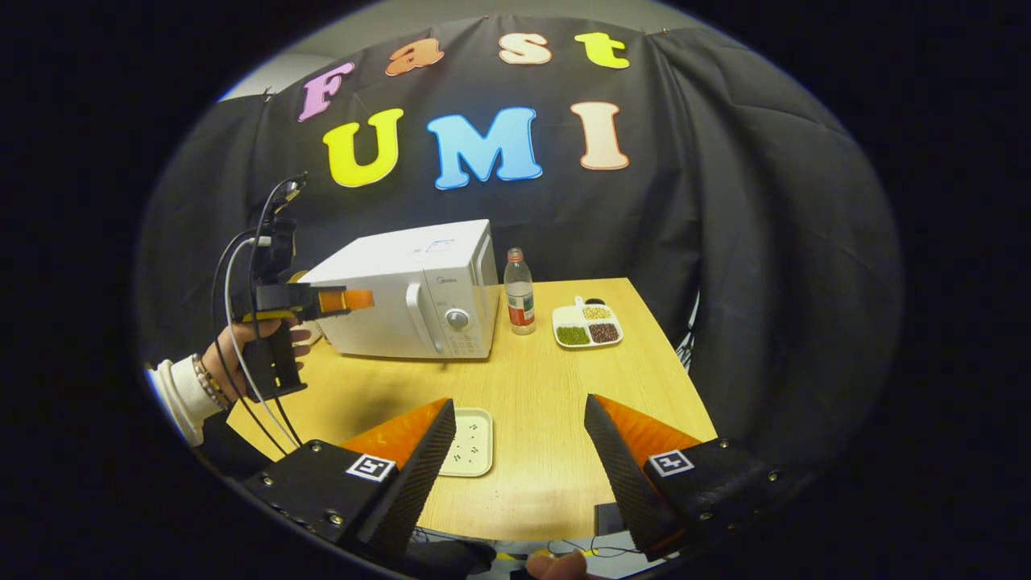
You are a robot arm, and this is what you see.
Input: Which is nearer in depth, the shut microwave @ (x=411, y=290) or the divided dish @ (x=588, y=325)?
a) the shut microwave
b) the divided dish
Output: a)
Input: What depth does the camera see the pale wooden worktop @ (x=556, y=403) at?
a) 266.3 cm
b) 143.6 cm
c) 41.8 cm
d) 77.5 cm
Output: c)
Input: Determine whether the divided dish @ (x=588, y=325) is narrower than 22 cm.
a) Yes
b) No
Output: a)
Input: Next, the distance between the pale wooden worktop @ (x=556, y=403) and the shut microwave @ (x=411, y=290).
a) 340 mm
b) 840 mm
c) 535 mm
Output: a)
